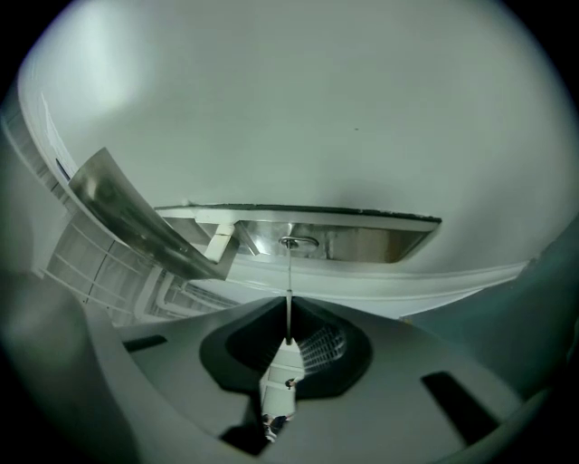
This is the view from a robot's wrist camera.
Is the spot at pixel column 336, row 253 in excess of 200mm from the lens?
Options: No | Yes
No
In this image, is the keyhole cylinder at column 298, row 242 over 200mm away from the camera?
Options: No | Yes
No
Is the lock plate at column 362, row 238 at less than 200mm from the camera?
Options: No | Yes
Yes
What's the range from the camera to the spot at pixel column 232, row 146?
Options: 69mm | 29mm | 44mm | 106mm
69mm
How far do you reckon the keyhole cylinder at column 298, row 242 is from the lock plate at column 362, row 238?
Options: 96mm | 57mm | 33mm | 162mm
57mm
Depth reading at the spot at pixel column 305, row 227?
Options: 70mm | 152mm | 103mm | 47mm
103mm
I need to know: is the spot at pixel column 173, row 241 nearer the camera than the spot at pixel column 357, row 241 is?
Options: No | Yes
Yes
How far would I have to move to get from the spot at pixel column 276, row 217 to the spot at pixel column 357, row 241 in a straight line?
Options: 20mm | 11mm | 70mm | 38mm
70mm
